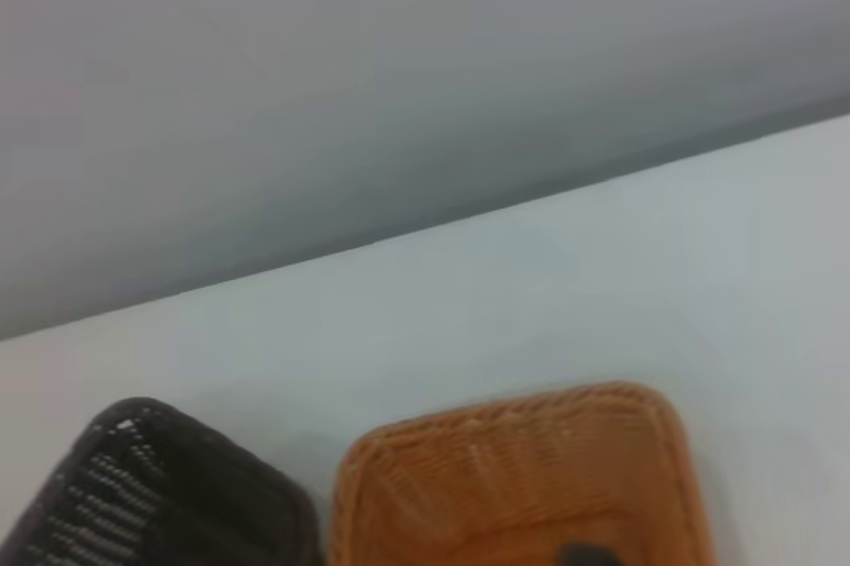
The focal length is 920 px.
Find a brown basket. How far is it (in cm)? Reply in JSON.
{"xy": [462, 501], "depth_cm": 56.1}
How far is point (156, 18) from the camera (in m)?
0.63
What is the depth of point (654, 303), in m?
0.62
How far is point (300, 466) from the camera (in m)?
0.65
